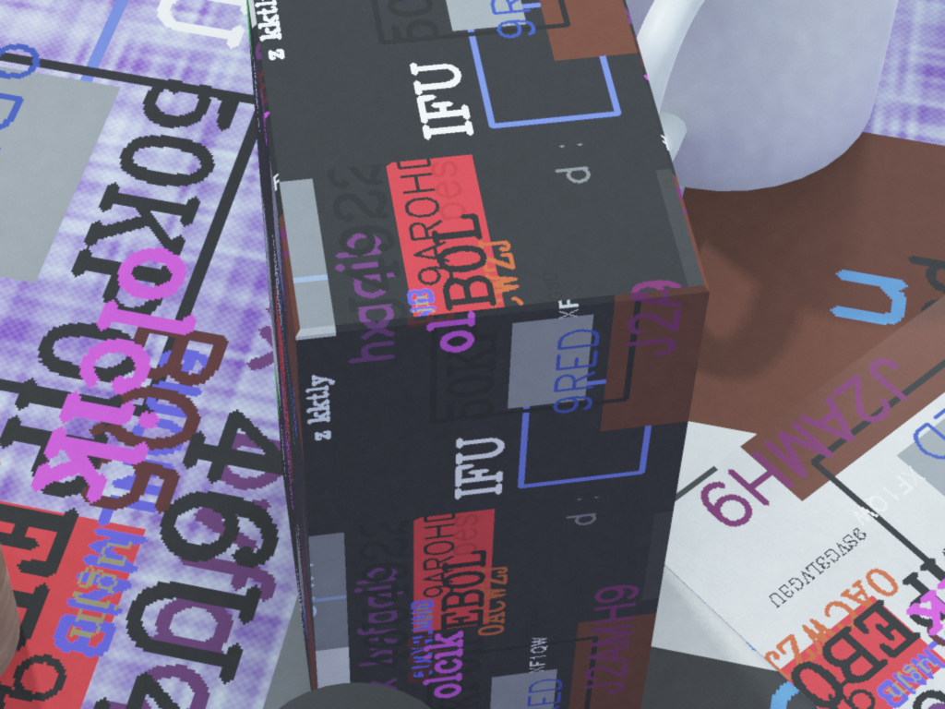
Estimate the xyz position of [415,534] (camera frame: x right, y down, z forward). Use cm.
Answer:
(-1.0, 3.1, 39.4)

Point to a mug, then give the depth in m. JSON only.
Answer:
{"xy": [760, 83], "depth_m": 0.544}

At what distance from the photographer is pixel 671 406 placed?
376mm

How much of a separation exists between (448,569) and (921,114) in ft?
0.809

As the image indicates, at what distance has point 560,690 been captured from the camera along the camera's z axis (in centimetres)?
44.6

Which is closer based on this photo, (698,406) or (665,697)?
(665,697)

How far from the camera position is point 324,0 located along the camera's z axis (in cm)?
39.0

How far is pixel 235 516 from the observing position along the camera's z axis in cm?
51.0

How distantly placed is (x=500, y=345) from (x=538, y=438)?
27mm

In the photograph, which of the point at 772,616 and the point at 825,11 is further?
the point at 825,11

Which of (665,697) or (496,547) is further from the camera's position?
(665,697)

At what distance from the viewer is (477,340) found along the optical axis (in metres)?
0.353

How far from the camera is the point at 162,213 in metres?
0.566

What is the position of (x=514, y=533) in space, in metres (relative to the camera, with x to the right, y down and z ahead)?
(0.007, 0.032, 0.399)

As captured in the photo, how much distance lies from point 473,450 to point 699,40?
19.0cm

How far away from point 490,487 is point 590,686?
0.252 ft

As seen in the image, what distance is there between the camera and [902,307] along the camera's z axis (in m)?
0.552

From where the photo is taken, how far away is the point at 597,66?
382mm
